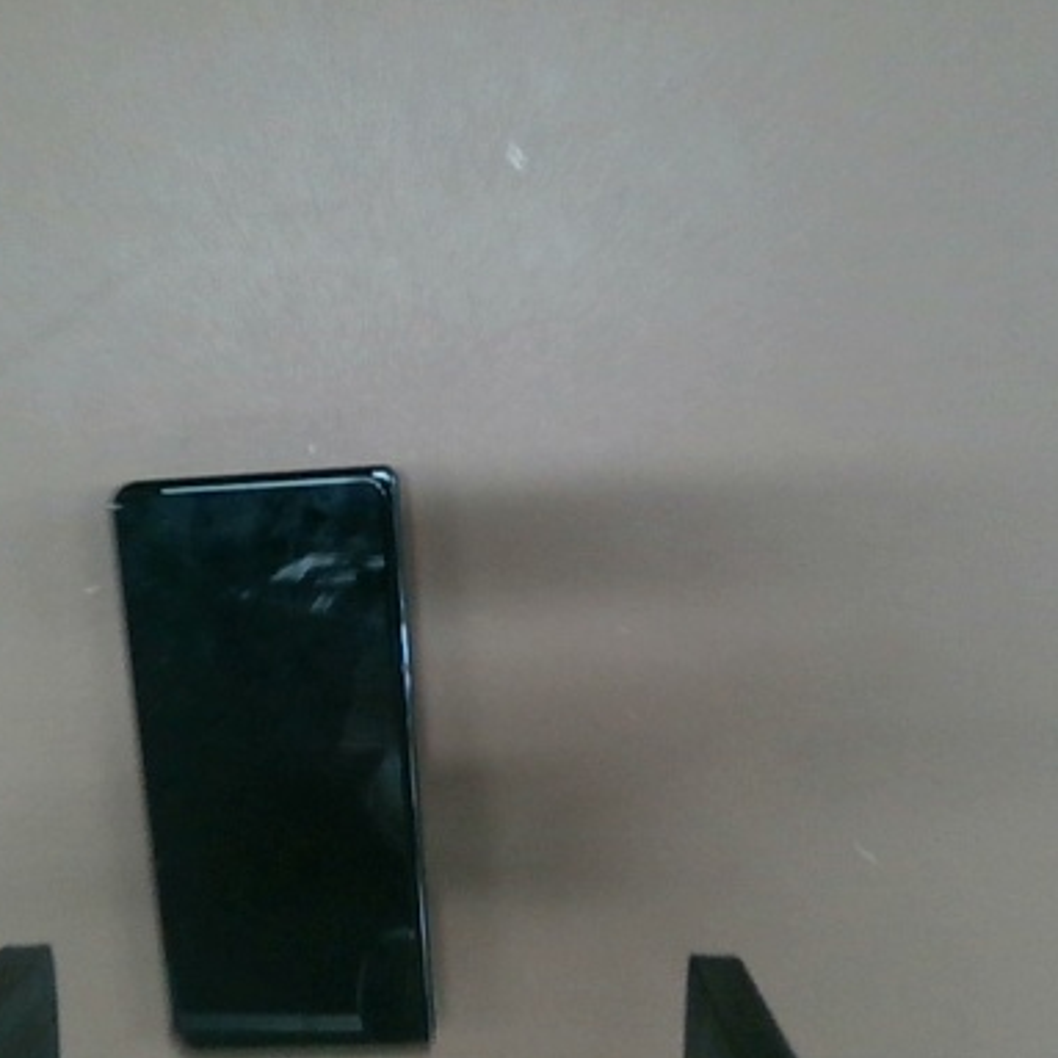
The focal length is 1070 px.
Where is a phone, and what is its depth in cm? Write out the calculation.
Pixel: (258, 578)
Opposite edges: (253, 476), (299, 1043)
Size in pixels = sqrt((299 - 253)^2 + (1043 - 476)^2) = 569 px
Real size ≈ 15.1 cm
Distance from the camera = focal length * real size / size in pixels = 1070 * 15.1 / 569 = 28.4 cm
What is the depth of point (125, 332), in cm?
26.0
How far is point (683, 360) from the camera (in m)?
0.260
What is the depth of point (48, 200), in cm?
25.4
